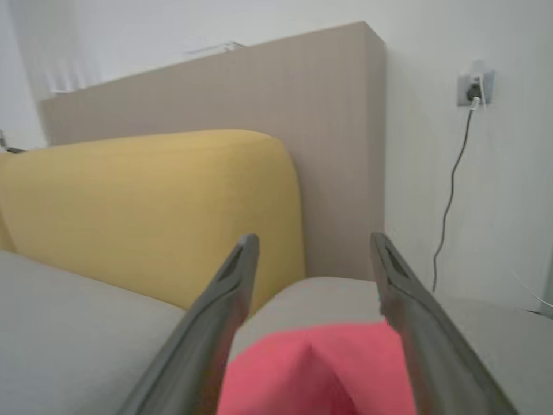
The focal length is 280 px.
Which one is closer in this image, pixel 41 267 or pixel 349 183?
pixel 349 183

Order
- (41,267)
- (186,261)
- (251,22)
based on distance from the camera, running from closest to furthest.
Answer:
(186,261)
(41,267)
(251,22)

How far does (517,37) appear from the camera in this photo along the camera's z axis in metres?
0.632

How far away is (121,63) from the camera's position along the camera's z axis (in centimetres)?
141.9

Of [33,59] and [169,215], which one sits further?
[33,59]

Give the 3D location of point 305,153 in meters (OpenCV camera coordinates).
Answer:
(0.079, -0.147, 0.767)

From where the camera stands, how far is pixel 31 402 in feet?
1.334

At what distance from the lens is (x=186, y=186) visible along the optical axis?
0.604 metres

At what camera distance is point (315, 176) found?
2.540ft

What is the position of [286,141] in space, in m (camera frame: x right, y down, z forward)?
(0.030, -0.180, 0.785)

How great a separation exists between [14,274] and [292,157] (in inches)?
33.97

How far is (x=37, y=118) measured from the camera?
1.440 meters

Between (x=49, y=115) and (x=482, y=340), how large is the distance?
1791 mm

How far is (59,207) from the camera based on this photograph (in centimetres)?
90.8

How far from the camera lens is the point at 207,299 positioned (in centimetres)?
7.7

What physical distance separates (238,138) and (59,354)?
0.513 meters

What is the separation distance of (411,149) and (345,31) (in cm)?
40.1
